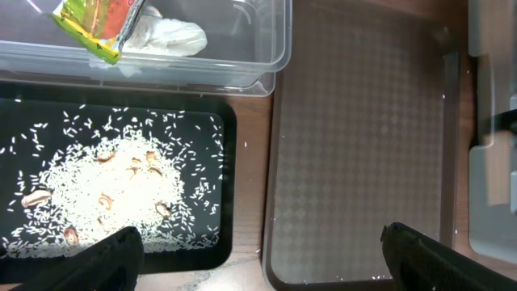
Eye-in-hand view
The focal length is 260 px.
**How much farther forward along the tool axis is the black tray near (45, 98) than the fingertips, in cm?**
20.5

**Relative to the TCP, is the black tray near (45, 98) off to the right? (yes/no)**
No.

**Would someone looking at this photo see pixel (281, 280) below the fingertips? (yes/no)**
Yes.

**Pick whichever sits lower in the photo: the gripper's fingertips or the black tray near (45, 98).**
The gripper's fingertips.

